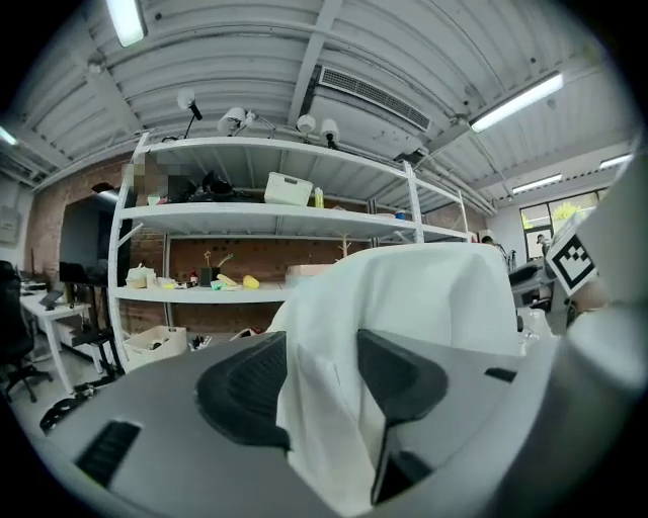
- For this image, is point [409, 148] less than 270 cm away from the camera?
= Yes.
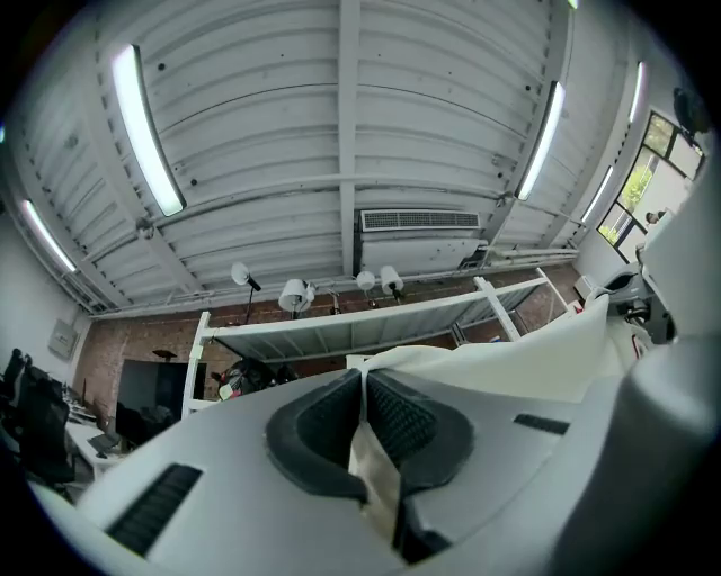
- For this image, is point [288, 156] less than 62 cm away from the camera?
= No.
